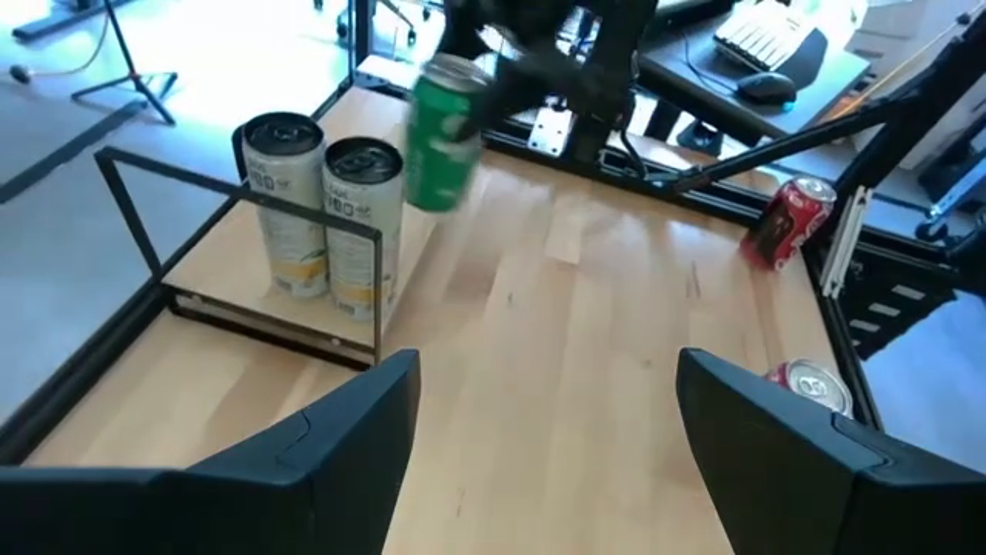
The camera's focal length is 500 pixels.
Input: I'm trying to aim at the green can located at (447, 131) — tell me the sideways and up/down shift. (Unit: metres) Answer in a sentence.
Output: Shift 0.05 meters left and 0.03 meters up.
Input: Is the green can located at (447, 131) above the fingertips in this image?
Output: Yes.
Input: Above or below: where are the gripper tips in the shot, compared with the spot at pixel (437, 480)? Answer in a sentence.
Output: In the shot, the gripper tips are above the spot at pixel (437, 480).
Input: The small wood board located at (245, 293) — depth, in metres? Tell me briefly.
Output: 0.44 meters.
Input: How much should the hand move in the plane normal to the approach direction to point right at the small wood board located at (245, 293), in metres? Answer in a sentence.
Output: Go 0.23 meters left and 0.10 meters down.
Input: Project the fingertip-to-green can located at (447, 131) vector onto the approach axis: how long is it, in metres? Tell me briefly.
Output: Looks like 0.31 meters.
